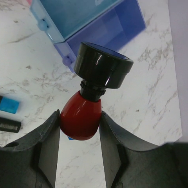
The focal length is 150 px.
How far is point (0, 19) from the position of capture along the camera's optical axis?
0.254 meters

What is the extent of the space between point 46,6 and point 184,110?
532 mm

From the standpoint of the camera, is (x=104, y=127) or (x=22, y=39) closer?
(x=104, y=127)

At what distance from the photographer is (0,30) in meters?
0.258

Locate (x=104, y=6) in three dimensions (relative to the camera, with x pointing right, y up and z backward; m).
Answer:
(0.022, 0.185, -0.325)

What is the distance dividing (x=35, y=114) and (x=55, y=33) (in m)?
0.177

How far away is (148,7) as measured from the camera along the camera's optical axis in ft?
1.307

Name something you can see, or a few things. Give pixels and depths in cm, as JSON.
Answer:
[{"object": "purple container", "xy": [114, 32], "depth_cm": 36.5}]

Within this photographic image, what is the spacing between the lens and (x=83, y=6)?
1.033 feet

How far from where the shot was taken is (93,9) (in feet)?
1.072

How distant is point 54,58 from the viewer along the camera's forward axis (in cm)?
31.6

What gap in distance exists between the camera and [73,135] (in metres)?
0.125

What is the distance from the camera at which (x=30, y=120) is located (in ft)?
1.054

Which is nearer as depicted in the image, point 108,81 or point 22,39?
point 108,81

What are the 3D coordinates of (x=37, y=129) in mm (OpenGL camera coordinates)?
(-36, -23, -97)

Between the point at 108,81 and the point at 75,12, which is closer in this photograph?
the point at 108,81

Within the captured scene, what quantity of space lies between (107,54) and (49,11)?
0.823 feet

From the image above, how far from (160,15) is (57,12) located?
0.931 ft
